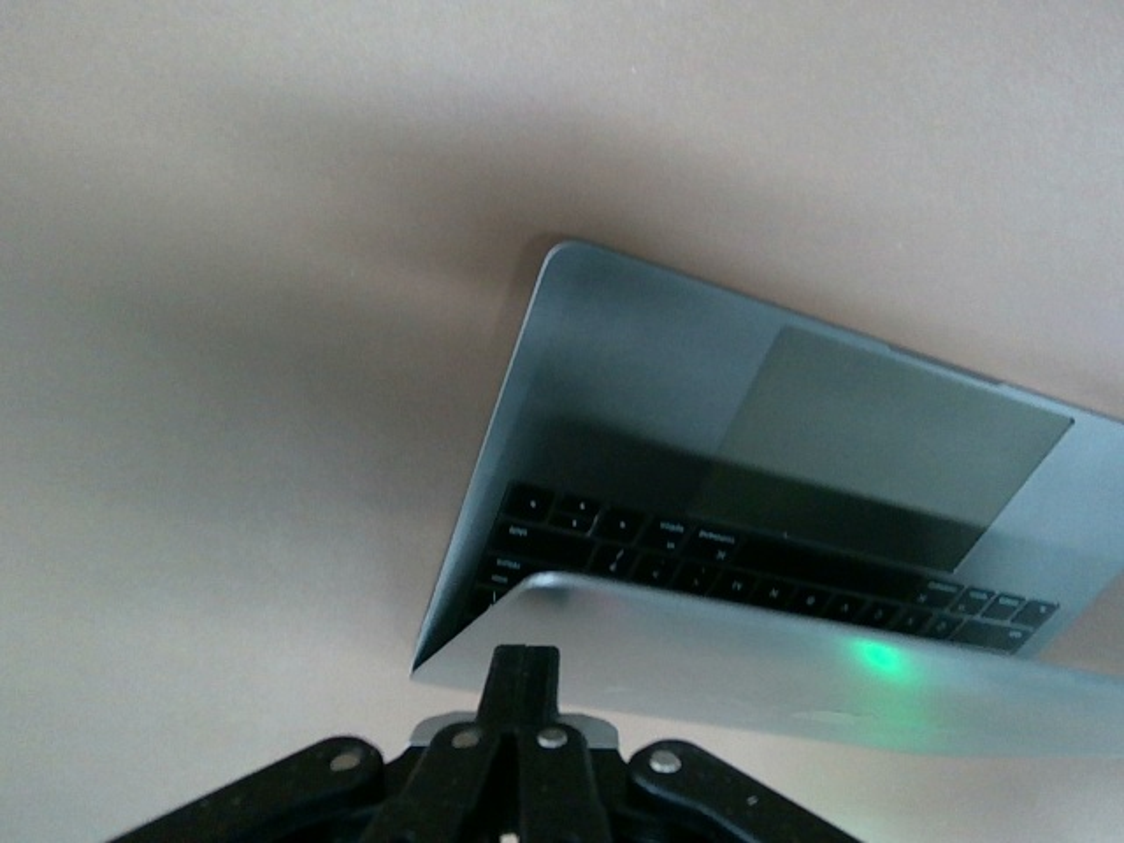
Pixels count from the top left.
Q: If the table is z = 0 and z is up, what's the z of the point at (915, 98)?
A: 0.0 cm
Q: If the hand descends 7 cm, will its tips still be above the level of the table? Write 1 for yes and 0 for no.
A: 1
